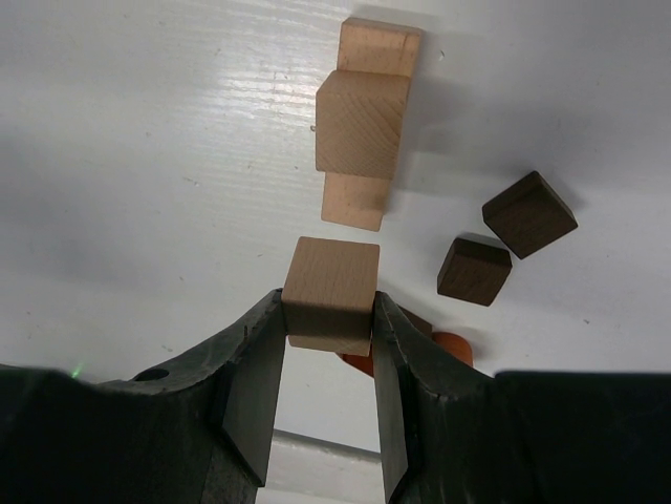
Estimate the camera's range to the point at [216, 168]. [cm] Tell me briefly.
About 21.5 centimeters from the camera.

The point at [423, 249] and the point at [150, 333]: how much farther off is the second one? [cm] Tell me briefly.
That's about 9.1 centimeters.

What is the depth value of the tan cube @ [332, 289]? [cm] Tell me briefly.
That's 13.5 centimeters.

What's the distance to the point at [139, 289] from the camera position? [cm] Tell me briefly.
The camera is 28.5 centimeters from the point at [139, 289].

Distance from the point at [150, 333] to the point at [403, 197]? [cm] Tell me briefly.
About 22.6 centimeters, straight-line.

